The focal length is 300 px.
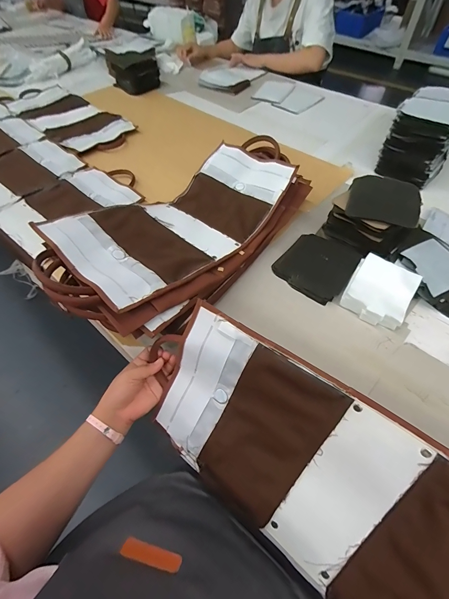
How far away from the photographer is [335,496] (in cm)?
35.9

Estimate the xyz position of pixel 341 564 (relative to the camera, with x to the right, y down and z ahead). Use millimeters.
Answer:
(137, 312, 350)

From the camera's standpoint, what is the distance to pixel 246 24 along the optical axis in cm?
143.9

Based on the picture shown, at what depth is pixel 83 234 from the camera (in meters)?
0.494

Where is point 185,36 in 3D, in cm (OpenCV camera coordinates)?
(-19.0, -128.2, 144.7)

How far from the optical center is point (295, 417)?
369 millimetres

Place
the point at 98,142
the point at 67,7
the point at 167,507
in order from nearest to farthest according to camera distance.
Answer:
the point at 167,507 < the point at 98,142 < the point at 67,7

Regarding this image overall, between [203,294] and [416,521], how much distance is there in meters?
0.402

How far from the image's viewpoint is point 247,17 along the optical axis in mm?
1427

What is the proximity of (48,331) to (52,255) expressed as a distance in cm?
145.0

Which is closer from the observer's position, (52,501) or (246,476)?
(52,501)

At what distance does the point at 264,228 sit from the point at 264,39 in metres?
1.282

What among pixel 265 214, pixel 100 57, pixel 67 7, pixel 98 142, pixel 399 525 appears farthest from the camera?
pixel 67 7

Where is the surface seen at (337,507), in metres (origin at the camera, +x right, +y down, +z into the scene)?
(0.135, 0.250, 0.357)

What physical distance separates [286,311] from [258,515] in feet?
1.098

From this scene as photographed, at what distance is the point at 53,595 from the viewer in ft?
0.632

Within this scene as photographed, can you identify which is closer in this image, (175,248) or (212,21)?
(175,248)

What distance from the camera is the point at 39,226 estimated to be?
1.573 feet

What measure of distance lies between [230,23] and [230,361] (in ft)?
6.442

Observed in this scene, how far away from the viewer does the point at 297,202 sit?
2.234ft

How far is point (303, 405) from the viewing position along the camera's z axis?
359 millimetres
